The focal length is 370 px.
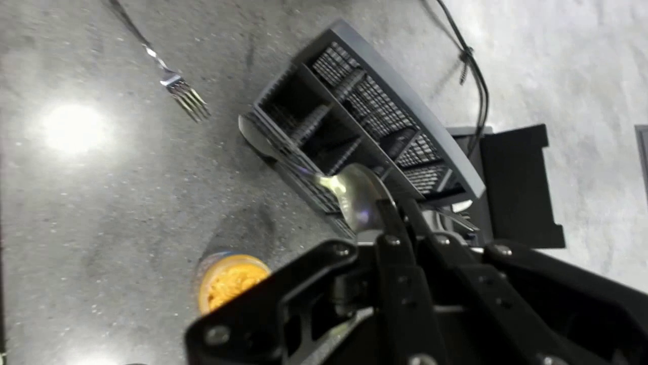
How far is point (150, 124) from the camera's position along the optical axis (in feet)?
1.461

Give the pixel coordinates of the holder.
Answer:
(405,103)

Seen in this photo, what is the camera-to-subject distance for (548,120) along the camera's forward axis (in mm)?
770

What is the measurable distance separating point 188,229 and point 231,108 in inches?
6.44

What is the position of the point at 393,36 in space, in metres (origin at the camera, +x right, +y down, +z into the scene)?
(0.109, -0.240, 0.608)

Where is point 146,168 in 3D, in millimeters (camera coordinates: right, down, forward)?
(-214, -18, 440)

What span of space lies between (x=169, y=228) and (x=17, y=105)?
7.94 inches

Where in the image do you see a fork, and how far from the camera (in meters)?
[170,79], 0.457 meters

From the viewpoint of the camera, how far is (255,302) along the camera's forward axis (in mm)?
95

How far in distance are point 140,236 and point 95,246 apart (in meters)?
0.045

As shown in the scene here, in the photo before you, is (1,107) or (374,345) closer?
(374,345)

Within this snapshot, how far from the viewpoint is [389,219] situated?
0.146 meters

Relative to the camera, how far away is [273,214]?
0.499 m

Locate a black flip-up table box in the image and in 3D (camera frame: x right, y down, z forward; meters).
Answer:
(516,187), at (0.326, 0.008, 0.641)

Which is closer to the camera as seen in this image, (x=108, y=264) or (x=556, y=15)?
(x=108, y=264)

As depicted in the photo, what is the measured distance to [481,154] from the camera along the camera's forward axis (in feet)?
2.226

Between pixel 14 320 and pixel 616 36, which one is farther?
pixel 616 36

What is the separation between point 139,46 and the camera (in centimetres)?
44.6

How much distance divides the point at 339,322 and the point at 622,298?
7.8 cm

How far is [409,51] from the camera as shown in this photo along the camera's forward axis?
2.034 ft
